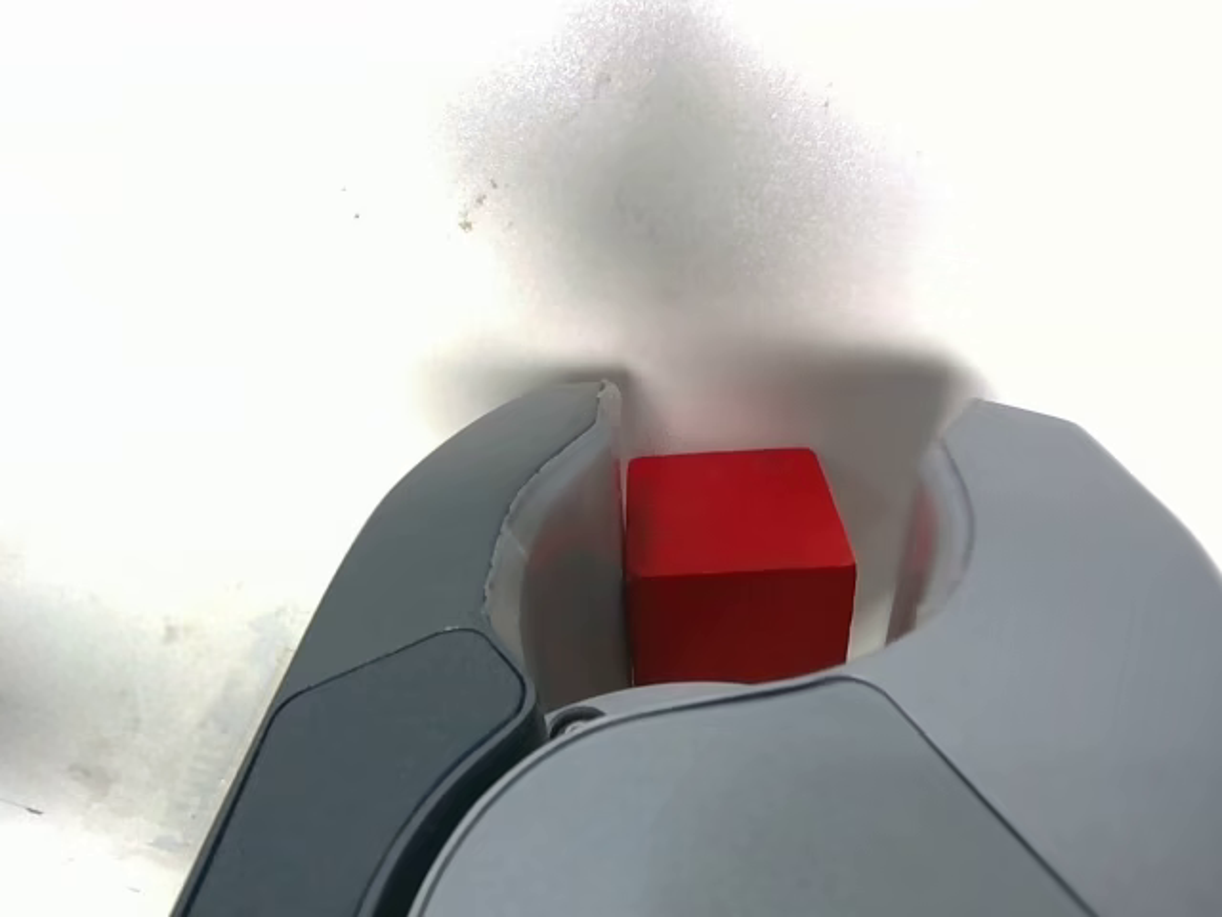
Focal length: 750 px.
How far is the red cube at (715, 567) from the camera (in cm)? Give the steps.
Real span ≈ 3.8 cm
Endpoints: (627, 571), (854, 562)
Span in the image = √((854 − 627)² + (571 − 562)²) = 227 px
Distance = focal length × real span ÷ span in the image = 750 × 3.8 ÷ 227 = 12.6 cm
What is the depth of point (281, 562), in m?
0.180
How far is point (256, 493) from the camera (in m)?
0.169
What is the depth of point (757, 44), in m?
0.118
